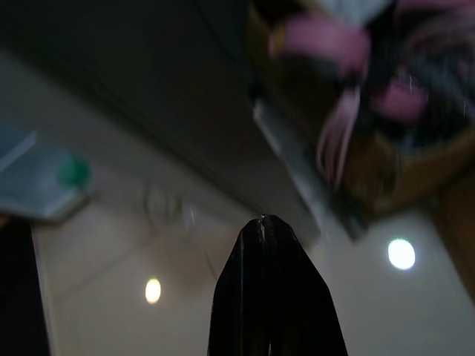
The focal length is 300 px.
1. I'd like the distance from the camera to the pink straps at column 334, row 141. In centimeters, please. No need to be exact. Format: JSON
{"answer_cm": 46}
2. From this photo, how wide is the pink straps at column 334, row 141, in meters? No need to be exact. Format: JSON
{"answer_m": 0.05}
